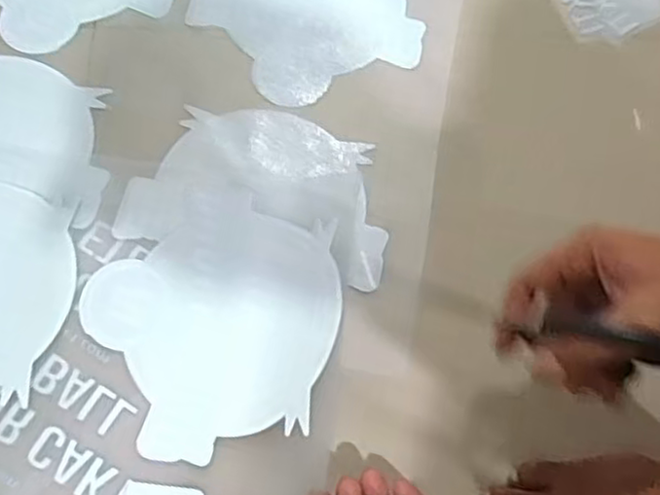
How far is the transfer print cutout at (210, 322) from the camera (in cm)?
50.0
